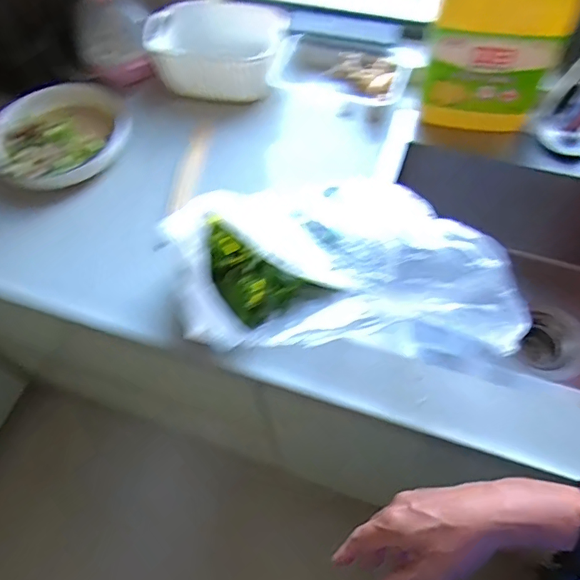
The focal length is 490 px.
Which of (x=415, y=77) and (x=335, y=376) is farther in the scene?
(x=415, y=77)

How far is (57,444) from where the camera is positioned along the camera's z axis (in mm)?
1510

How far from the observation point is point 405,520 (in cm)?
41.5

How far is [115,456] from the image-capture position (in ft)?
5.008

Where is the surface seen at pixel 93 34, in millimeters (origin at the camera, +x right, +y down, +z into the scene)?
(-337, -438, 842)

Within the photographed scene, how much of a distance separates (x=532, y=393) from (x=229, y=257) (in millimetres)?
398

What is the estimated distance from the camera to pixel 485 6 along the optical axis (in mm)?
647

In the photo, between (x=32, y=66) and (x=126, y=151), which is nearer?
(x=126, y=151)

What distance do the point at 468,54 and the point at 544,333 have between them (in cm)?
49.4

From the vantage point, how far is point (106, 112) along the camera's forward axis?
834 millimetres

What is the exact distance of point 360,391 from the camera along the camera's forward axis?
1.987 ft

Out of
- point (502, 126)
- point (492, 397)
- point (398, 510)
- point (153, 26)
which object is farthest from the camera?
point (153, 26)

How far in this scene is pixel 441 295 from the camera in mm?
450

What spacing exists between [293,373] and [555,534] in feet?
1.054

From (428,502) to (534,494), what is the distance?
0.277 ft

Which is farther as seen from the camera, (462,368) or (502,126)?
(502,126)

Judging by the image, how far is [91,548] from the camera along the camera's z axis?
1465 millimetres

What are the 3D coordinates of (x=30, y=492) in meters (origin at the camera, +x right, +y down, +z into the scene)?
(-0.778, 0.606, 1.478)

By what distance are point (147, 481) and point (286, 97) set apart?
1.223 meters

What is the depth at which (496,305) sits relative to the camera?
43.3cm

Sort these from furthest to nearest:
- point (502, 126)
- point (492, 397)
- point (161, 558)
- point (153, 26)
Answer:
point (161, 558) > point (153, 26) > point (502, 126) > point (492, 397)

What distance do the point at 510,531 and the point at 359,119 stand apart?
66.6cm

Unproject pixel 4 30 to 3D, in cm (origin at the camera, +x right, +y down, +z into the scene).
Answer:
(-48.3, -43.9, 82.8)
